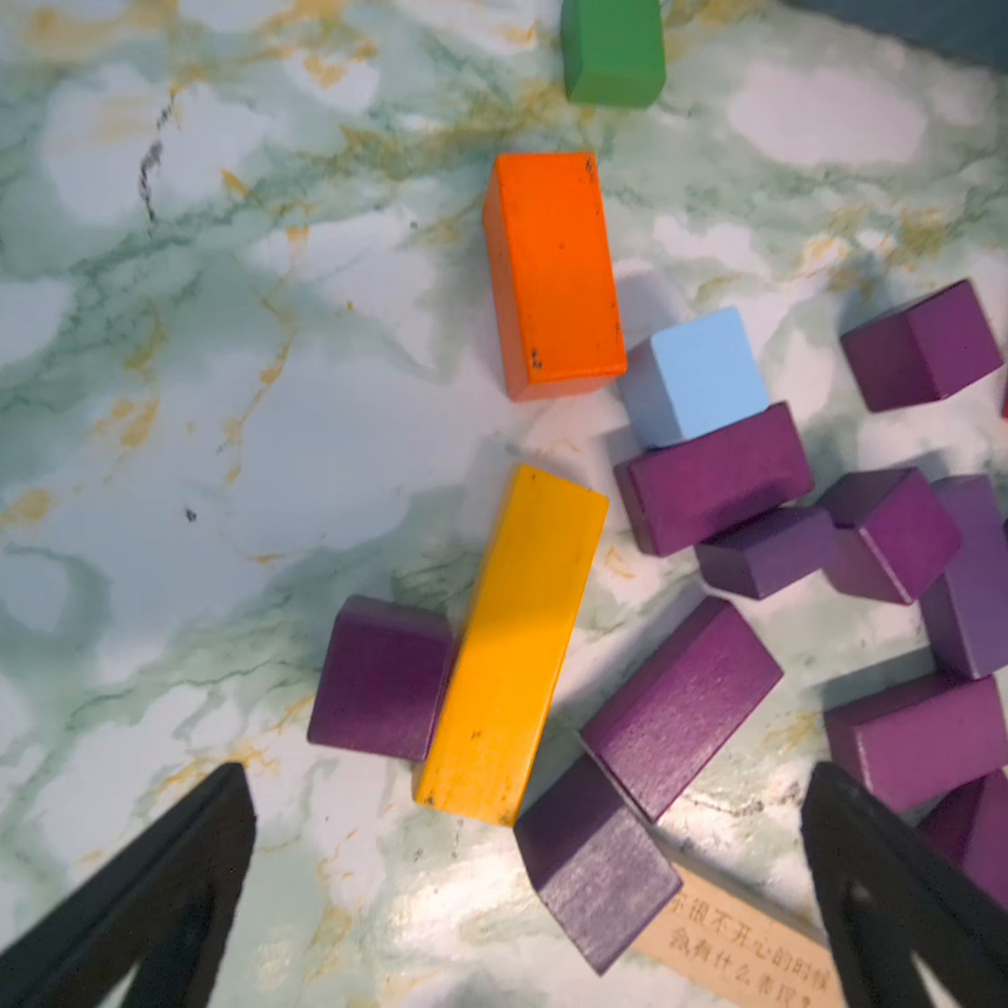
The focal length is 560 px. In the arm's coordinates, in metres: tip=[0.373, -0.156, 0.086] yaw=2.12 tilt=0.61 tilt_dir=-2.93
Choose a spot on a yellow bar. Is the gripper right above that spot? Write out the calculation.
Yellow bar: pixel (510, 645)
Where the gripper would land: (465, 691)
Offset right in the picture: about 0.013 m
Offset up in the picture: about 0.011 m
Picture right, in the arm's axes = (cos(yaw), sin(yaw)) = (cos(2.12), sin(2.12)) = (-0.522, 0.853)
Picture up, in the arm's axes = (-sin(yaw), cos(yaw)) = (-0.853, -0.522)
Move = offset right * picture right + offset up * picture up = 0.013 * (-0.522, 0.853) + 0.011 * (-0.853, -0.522) = (-0.016, 0.005) m
New position = tip + move = (0.373, -0.156) + (-0.016, 0.005) = (0.357, -0.151) m
Distance to move = sqrt((-0.016)^2 + 0.005^2) = 0.017 m
Lined up (within 0.02 m)? 0.017 < 0.02, so yes
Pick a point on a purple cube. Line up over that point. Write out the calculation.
Purple cube: pixel (380, 676)
Where the gripper would land: (465, 691)
Offset right in the picture: about -0.023 m
Offset up in the picture: about 0.008 m
Picture right, in the arm's axes = (cos(yaw), sin(yaw)) = (cos(2.12), sin(2.12)) = (-0.522, 0.853)
Picture up, in the arm's axes = (-sin(yaw), cos(yaw)) = (-0.853, -0.522)
Move = offset right * picture right + offset up * picture up = -0.023 * (-0.522, 0.853) + 0.008 * (-0.853, -0.522) = (0.005, -0.024) m
New position = tip + move = (0.373, -0.156) + (0.005, -0.024) = (0.378, -0.180) m
Distance to move = sqrt(0.005^2 + (-0.024)^2) = 0.025 m
Already lined up (within 0.02 m)? 0.025 >= 0.02, so no
